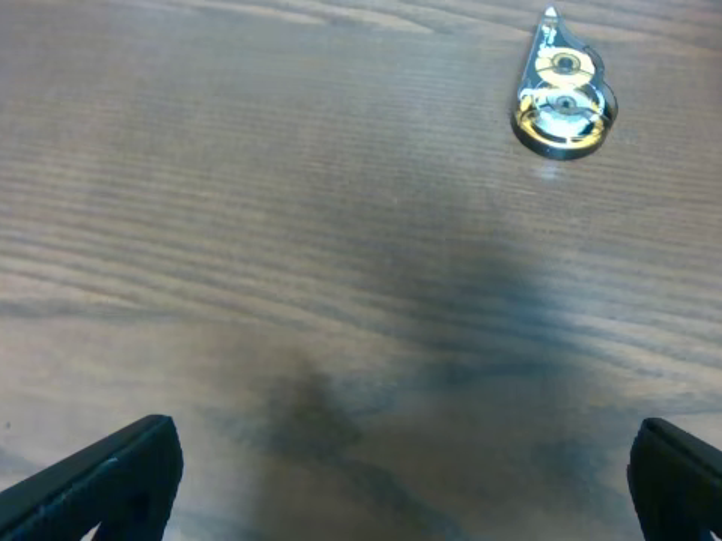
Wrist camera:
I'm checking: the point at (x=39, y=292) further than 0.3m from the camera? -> no
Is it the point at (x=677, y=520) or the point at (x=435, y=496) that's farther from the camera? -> the point at (x=435, y=496)
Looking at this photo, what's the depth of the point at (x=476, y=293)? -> 0.19m
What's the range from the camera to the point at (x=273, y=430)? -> 0.18m
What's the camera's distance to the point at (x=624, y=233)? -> 0.20m
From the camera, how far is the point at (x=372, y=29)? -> 0.27m
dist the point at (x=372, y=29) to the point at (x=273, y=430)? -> 0.22m
